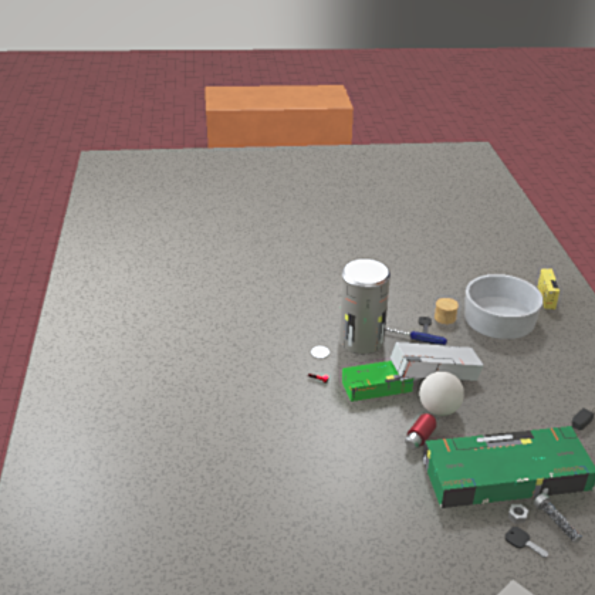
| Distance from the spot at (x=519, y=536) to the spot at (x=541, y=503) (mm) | 52 |
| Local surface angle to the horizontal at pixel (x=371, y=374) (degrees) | 0 |
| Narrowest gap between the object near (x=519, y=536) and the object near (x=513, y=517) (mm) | 7 |
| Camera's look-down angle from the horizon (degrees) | 34 |
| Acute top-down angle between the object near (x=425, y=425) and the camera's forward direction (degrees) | 33 |
